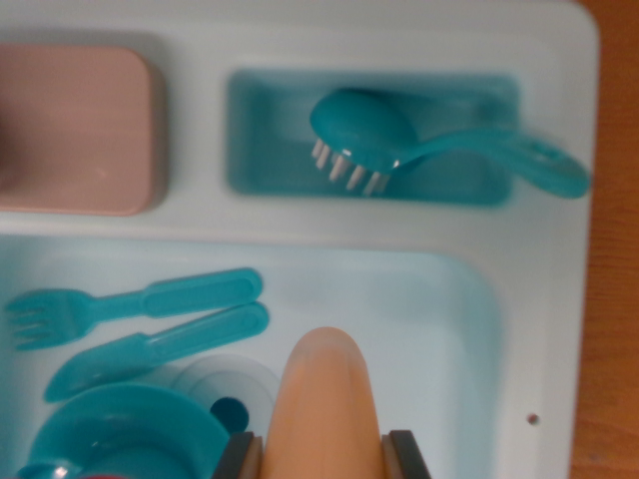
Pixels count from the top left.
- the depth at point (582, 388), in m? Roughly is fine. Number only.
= 0.30
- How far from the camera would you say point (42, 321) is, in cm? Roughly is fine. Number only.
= 26
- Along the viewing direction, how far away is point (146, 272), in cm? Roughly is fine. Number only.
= 26
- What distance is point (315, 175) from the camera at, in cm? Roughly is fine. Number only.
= 23
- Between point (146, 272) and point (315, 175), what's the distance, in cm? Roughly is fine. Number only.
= 9
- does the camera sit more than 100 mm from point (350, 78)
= Yep.
